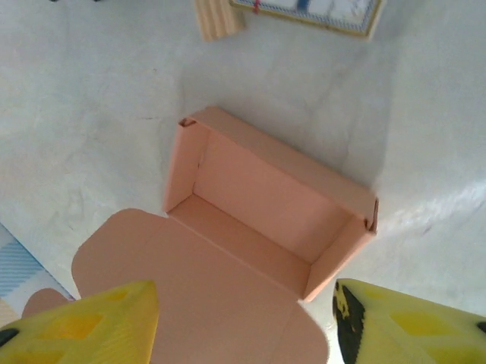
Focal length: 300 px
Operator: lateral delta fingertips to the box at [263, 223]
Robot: 21 millimeters right
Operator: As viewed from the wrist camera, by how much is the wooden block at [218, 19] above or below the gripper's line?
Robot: 83 millimeters up
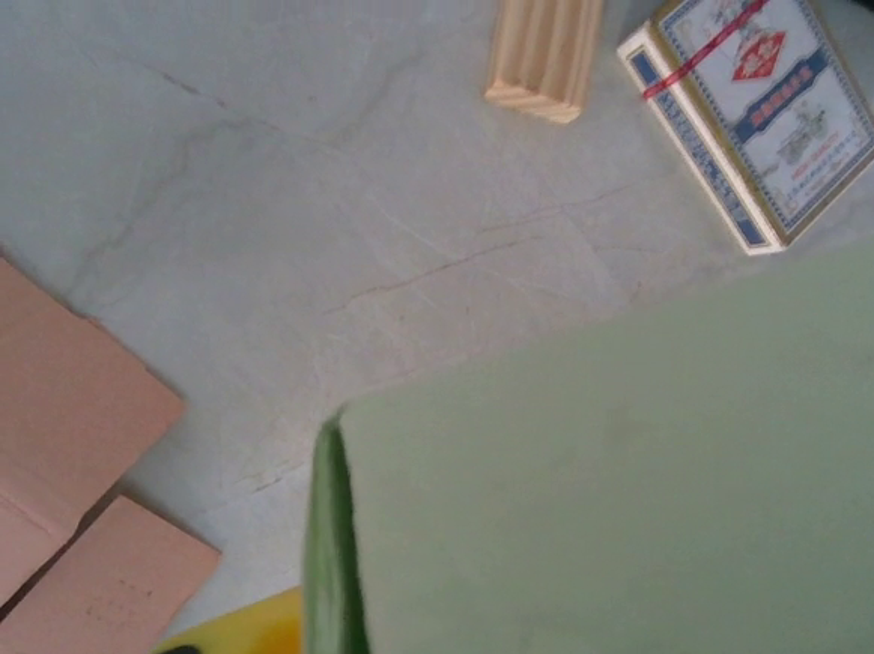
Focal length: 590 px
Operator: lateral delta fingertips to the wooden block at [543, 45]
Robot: 21 millimeters right
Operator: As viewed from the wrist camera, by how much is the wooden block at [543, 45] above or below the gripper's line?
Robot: 80 millimeters up
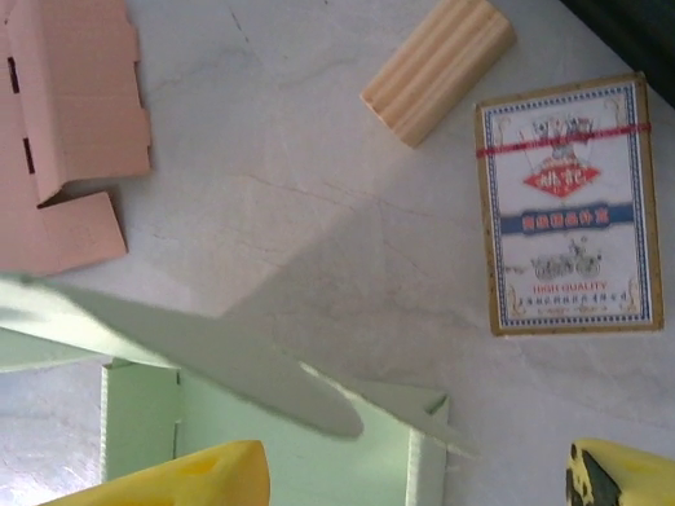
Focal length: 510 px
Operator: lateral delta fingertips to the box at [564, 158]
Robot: 53 millimeters right
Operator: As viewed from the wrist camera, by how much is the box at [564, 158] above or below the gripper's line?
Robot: 31 millimeters up
